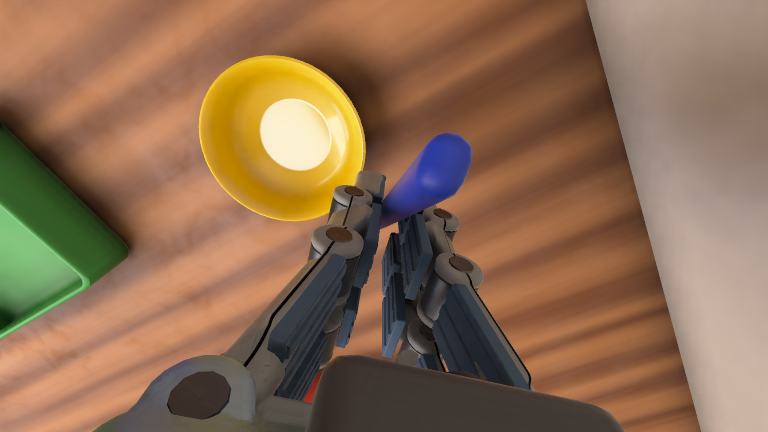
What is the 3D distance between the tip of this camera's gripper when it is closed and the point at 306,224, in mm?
131

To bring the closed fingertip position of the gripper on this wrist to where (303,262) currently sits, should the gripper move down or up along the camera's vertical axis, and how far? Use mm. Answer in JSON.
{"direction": "down", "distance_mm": 28}

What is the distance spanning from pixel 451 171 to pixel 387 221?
75mm

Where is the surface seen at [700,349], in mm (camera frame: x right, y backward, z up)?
(258, -271, -109)

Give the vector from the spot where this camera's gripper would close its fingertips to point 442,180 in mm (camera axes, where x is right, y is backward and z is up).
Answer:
(11, 87, 18)

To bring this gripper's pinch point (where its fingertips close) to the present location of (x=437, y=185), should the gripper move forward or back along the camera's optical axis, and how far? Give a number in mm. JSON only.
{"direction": "back", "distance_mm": 86}

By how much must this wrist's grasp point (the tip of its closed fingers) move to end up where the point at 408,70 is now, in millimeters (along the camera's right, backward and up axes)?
(16, -65, 104)

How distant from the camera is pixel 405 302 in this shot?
12.7 centimetres

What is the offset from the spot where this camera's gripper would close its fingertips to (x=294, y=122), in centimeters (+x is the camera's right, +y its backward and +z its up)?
(-6.0, -7.4, 7.4)

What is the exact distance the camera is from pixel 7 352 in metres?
0.336

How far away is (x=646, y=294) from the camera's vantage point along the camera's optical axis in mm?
287

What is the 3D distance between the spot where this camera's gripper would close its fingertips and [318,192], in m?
0.101

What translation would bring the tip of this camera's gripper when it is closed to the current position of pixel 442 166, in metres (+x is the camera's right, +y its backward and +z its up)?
(0.011, 0.087, 0.020)

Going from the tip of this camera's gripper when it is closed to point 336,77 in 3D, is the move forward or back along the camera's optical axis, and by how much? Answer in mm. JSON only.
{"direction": "forward", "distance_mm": 68}

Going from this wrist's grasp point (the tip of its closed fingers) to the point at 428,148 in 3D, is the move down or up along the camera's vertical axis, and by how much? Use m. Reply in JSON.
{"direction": "up", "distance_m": 0.024}

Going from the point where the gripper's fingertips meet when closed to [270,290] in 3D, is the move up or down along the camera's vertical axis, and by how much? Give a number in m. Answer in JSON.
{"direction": "down", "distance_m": 0.055}

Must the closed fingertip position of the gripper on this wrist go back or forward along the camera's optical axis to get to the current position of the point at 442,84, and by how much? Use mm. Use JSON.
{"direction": "forward", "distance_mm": 68}

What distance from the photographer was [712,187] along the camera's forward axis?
0.171m

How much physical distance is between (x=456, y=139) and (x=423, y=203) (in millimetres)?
17
